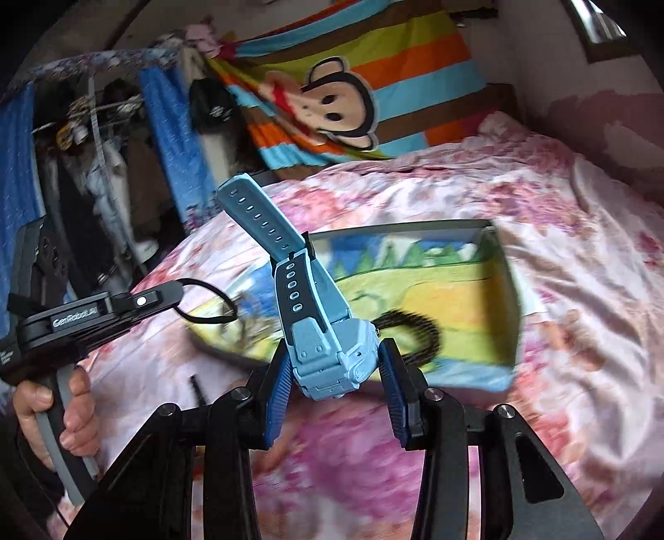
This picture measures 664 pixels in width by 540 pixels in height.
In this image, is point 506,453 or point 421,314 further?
point 421,314

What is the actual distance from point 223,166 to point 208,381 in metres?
1.520

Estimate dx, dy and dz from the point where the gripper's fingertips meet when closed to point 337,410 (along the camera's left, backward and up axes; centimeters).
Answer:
(-0.2, -4.6, -6.1)

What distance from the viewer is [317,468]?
13.9 cm

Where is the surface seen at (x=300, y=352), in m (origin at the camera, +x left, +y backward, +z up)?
(0.014, -0.104, -0.030)

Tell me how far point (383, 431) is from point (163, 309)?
7.37 inches

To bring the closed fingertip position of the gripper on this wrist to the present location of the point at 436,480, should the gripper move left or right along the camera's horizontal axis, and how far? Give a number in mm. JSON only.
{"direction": "right", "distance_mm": 22}

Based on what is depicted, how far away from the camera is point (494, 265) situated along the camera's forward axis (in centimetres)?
24.0

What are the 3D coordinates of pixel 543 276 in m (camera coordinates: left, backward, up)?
(-0.239, -0.218, 0.005)

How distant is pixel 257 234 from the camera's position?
11.7 cm

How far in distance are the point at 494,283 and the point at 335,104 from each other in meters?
1.517

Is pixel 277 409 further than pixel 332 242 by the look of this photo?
No

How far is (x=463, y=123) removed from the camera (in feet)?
3.746

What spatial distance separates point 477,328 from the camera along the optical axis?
193mm

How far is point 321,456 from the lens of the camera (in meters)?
0.146

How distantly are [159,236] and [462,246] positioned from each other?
128.6 cm

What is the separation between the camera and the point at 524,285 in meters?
0.214

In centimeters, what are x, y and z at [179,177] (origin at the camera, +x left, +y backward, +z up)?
(75.4, -101.1, 50.6)

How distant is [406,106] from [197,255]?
1422 mm

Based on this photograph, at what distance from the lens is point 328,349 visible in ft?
0.331

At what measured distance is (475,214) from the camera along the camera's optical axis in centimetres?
41.9

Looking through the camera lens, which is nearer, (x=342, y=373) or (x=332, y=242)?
(x=342, y=373)

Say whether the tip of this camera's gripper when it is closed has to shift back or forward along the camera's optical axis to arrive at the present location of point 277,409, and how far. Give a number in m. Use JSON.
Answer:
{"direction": "back", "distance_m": 0.049}

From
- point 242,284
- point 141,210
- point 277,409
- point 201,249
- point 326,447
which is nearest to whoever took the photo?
point 277,409

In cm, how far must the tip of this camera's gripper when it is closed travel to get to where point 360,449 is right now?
7.9

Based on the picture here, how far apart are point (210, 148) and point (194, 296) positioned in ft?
4.430

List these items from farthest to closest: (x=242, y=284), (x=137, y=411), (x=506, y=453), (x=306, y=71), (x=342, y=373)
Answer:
(x=306, y=71) > (x=242, y=284) > (x=137, y=411) > (x=342, y=373) > (x=506, y=453)
